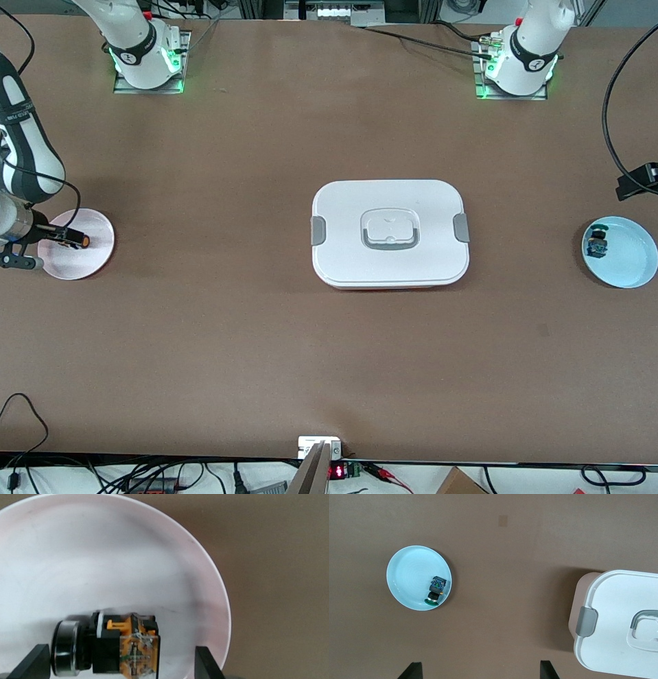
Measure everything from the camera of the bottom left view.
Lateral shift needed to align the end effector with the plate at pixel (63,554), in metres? The sideways correction needed to align the end effector with the plate at pixel (63,554) is 0.040 m left.
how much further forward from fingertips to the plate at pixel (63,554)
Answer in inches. The approach-axis offset between the TCP and the plate at pixel (63,554) is 0.2 in.
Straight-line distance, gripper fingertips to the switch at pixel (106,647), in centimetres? Measured at the fingertips, my distance to the switch at pixel (106,647) is 2.0 cm.
